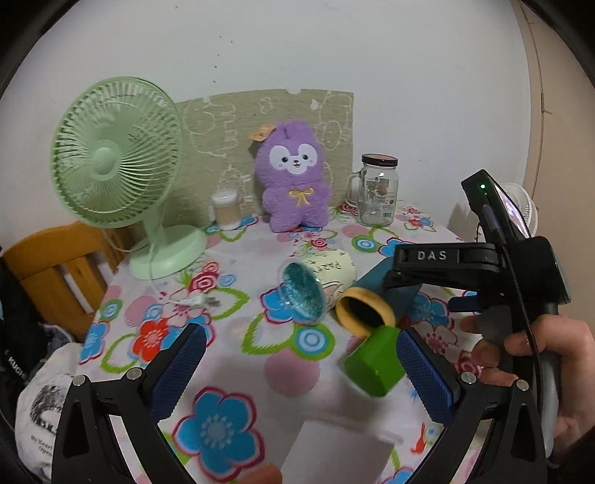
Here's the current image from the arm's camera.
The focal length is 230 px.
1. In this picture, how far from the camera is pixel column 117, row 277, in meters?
It's roughly 0.336 m from the lens.
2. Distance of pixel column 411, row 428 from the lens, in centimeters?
Somewhere near 14.3 cm.
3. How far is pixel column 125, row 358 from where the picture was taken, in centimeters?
About 20.3 cm from the camera.
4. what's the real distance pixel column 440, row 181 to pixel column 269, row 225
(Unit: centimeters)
About 57.6 cm, straight-line.
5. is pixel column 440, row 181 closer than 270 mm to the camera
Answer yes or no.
No.
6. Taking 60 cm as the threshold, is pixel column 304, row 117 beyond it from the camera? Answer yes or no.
No.
